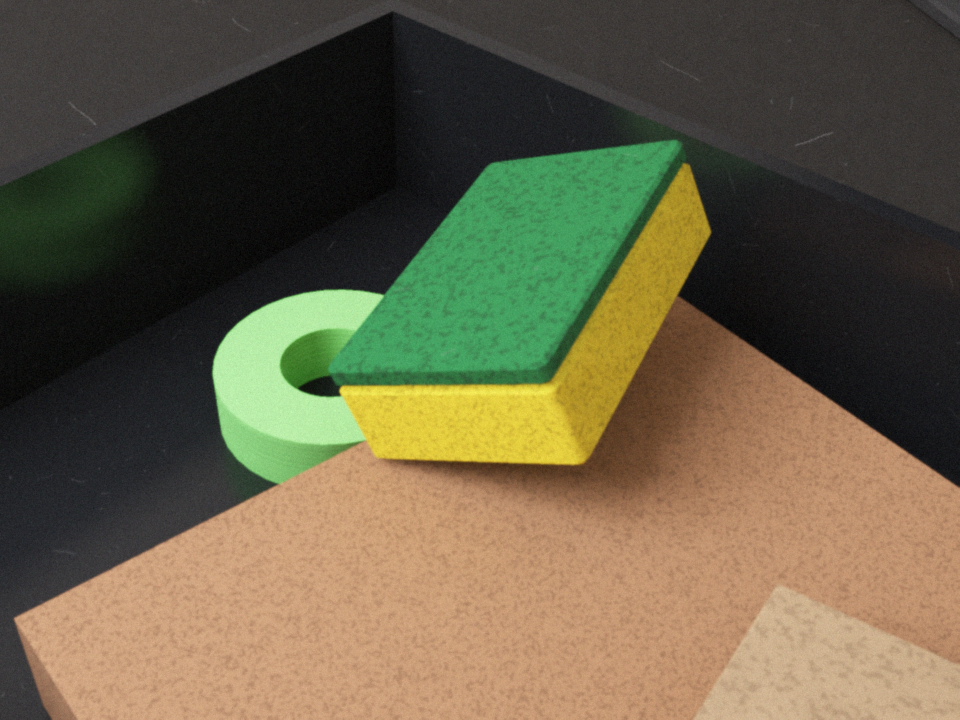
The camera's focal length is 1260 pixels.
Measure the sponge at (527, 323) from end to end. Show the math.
True span: about 10.9 cm
Edges: (420, 459), (674, 140)
Span in the image = sqrt((674 - 420)^2 + (459 - 140)^2) = 408 px
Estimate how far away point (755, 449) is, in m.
0.33
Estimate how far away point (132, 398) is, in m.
0.39
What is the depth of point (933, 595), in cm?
29.4
